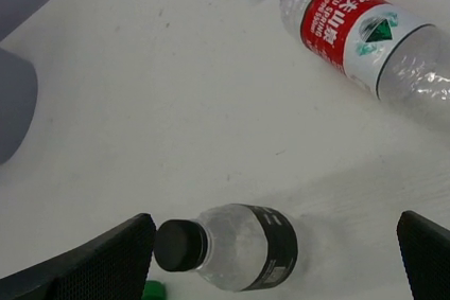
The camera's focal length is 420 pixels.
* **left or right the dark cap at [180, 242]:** left
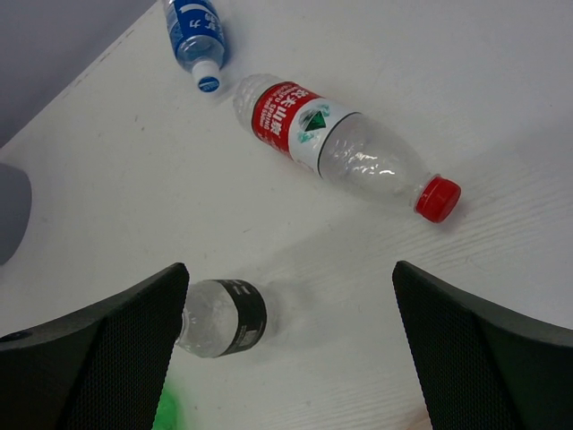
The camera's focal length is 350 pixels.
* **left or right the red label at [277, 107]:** left
